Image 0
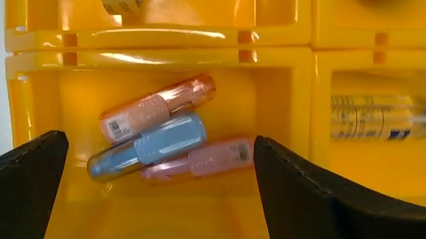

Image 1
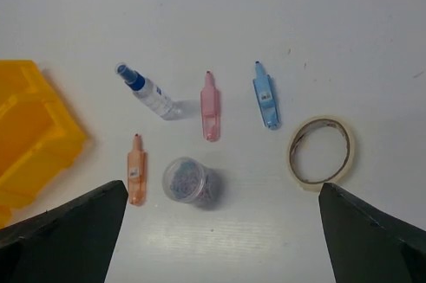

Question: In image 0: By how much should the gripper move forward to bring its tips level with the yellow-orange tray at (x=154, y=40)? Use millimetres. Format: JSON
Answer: {"result_mm": 53}

